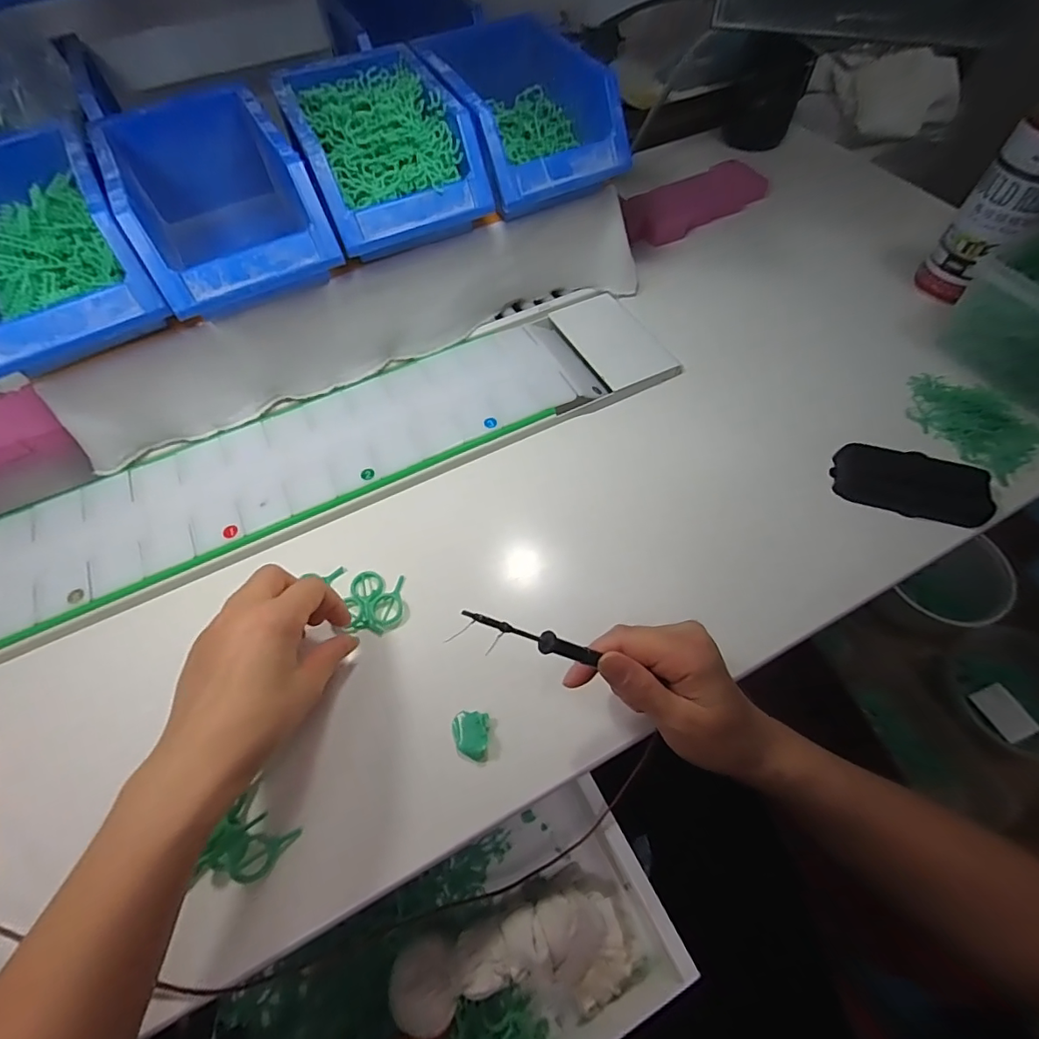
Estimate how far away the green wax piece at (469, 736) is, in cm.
32.5
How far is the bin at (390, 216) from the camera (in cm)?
41.7
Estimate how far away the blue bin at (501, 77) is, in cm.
43.3
